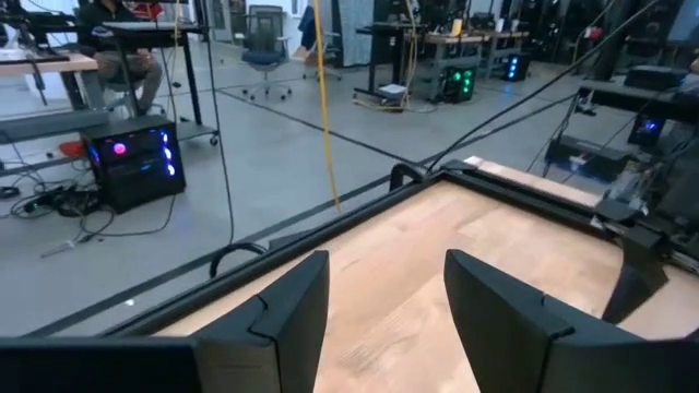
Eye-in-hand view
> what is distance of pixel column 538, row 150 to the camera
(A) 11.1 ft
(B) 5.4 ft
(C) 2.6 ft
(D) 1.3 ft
(A)
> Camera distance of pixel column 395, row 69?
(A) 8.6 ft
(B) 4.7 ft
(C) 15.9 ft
(C)
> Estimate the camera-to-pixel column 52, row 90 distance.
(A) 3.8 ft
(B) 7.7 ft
(B)
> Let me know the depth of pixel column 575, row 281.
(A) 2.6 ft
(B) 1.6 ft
(B)
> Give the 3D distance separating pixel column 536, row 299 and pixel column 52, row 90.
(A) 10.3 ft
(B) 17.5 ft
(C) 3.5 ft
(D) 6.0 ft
(A)
